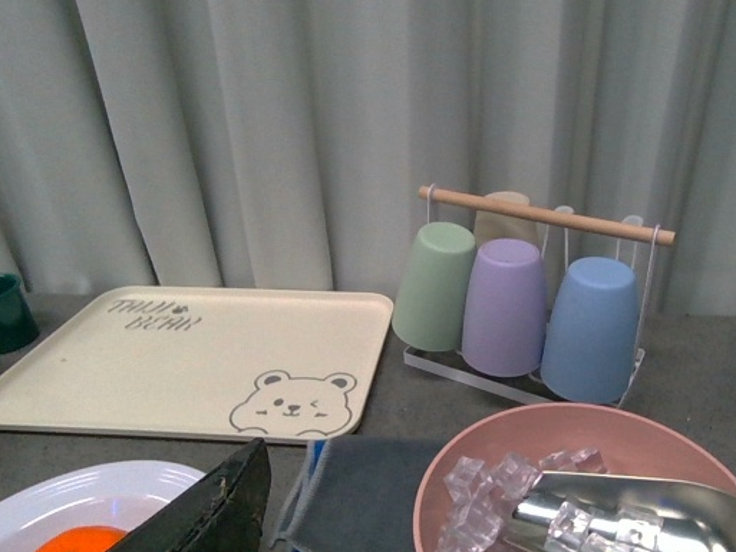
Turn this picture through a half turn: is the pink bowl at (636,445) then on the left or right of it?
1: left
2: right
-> 1
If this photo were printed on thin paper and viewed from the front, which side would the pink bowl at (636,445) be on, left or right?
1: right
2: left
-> 1
